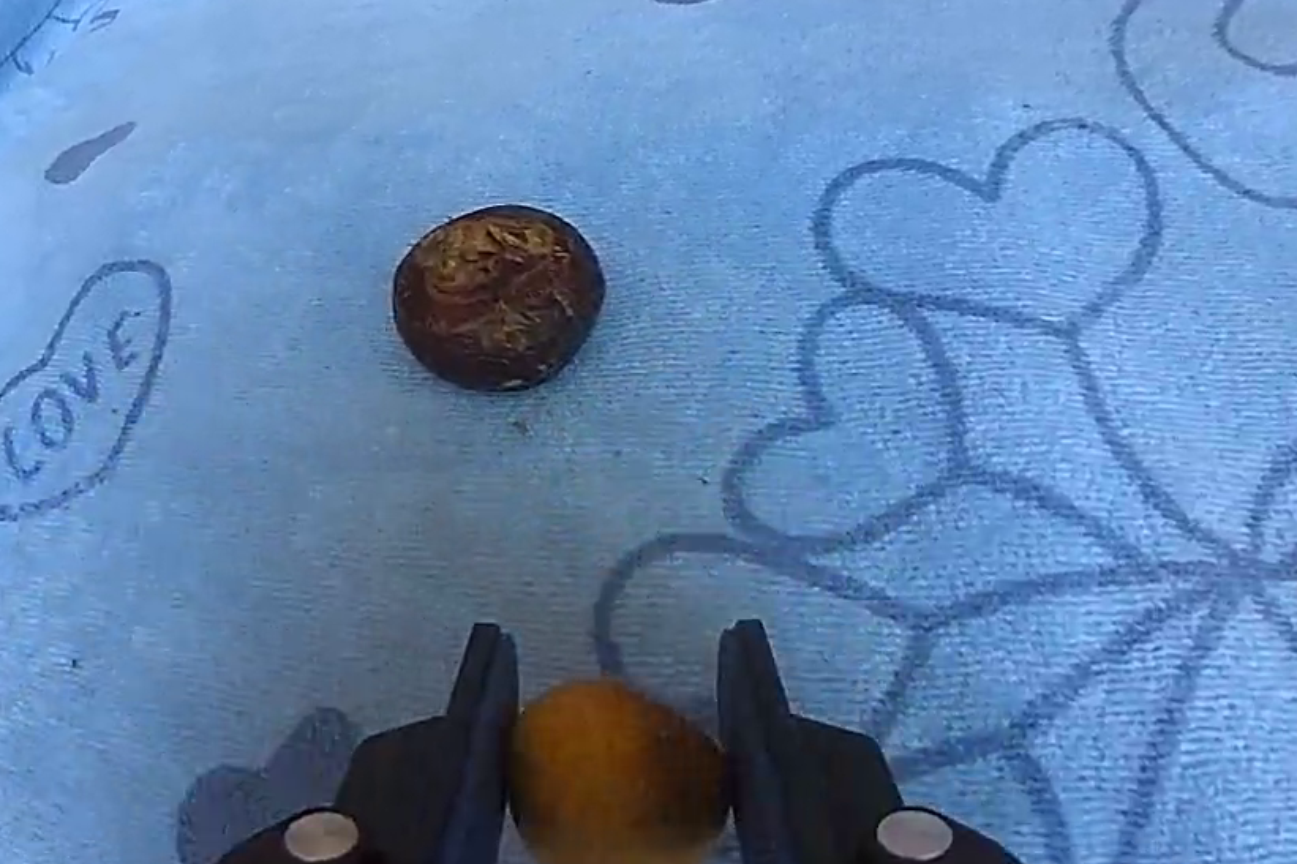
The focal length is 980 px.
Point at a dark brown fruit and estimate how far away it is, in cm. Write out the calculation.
Pixel: (498, 293)
Endpoints: (394, 297), (602, 297)
Size in pixels = 602 − 394 = 208 px
Actual size ≈ 4.1 cm
Distance from the camera = focal length × actual size ÷ size in pixels = 980 × 4.1 ÷ 208 = 19.3 cm
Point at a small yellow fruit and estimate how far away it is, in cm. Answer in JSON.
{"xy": [621, 798], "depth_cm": 9.8}
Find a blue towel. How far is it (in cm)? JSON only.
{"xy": [1218, 378], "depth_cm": 15.3}
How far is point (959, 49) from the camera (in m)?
0.227
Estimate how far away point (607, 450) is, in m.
0.174
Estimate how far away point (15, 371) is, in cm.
22.4
